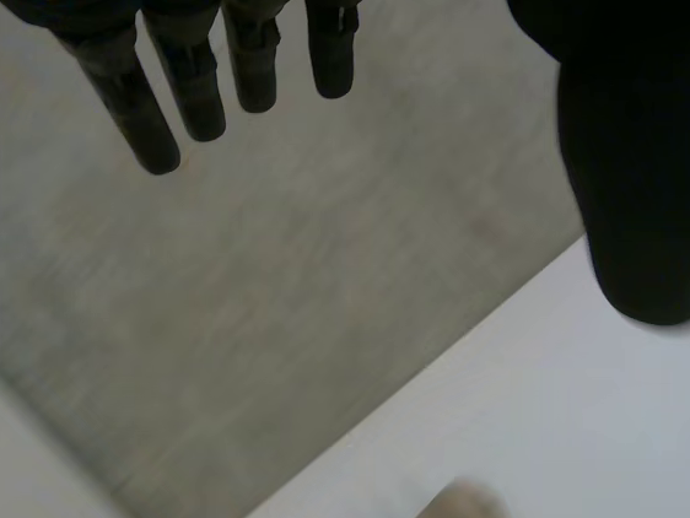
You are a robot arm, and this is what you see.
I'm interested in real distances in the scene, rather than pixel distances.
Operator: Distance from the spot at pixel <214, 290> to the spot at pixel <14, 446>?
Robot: about 10.9 inches
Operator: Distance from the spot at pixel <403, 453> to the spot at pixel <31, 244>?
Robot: about 19.0 inches
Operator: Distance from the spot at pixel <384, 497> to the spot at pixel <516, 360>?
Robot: about 8.2 inches
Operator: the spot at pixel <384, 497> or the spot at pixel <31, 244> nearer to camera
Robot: the spot at pixel <384, 497>
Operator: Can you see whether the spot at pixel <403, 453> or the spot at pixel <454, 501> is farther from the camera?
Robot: the spot at pixel <403, 453>
